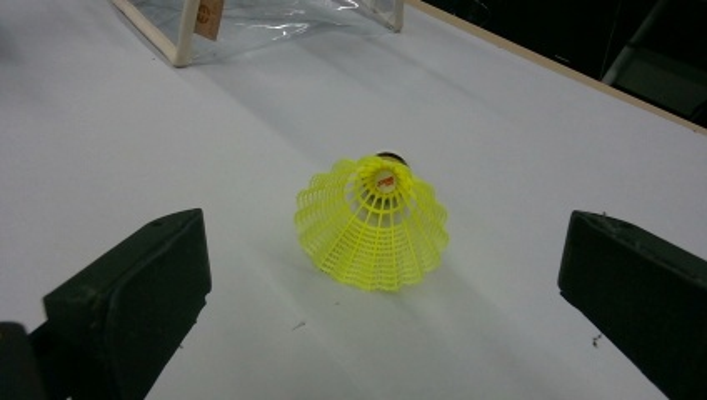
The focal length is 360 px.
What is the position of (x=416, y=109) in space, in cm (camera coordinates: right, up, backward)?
(5.0, 7.2, -29.0)

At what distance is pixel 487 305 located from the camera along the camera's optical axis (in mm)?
172

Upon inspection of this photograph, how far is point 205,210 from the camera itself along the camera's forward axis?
188mm

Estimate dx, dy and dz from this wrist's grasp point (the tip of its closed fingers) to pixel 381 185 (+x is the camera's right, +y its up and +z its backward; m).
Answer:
(0.006, 0.014, -0.081)

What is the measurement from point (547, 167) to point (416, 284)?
5.96 inches

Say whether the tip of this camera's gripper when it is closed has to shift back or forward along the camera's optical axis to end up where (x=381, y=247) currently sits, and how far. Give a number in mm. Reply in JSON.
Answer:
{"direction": "forward", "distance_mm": 68}

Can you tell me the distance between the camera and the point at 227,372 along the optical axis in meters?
0.136

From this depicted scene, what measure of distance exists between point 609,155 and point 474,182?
13.1cm

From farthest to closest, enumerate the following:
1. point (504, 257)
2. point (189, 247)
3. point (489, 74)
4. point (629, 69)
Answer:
point (629, 69)
point (489, 74)
point (504, 257)
point (189, 247)

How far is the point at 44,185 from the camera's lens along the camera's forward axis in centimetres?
18.5

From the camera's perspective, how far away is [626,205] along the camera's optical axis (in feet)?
0.785

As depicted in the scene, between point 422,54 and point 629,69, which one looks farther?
point 629,69

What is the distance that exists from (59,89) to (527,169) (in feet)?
1.069

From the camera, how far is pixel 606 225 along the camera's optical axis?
0.080 meters

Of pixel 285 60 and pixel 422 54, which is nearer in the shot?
pixel 285 60

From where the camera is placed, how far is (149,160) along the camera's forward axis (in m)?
0.208

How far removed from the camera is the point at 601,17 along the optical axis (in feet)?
4.800

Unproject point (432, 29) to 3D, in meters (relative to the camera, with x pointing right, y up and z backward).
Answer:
(0.094, 0.200, -0.423)

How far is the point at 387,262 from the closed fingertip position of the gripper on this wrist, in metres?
0.067

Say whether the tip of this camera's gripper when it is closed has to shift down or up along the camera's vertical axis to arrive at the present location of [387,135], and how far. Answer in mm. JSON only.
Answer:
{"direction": "up", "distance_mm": 52}

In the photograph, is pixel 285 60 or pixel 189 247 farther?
pixel 285 60

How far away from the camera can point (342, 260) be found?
6.81 inches

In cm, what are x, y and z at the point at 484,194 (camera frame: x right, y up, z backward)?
(8.3, 0.3, -22.8)

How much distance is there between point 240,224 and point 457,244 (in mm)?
115

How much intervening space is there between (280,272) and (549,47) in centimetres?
190.8

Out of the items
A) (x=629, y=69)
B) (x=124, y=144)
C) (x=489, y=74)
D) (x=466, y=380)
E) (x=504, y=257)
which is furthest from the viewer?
(x=629, y=69)

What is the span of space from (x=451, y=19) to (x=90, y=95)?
1.522ft
